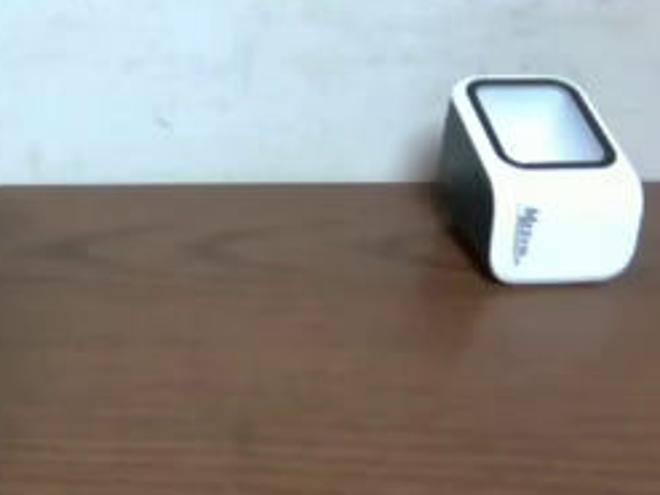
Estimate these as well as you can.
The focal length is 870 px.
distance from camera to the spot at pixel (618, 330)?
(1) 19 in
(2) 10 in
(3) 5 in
(1)
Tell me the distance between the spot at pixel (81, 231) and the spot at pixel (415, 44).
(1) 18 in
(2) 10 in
(2)
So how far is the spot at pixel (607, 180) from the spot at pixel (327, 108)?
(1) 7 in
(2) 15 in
(1)
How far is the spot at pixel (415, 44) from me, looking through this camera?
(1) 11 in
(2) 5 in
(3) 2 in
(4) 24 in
(4)
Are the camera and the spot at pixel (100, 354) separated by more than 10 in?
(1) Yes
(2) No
(1)
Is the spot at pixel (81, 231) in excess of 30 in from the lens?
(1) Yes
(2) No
(2)
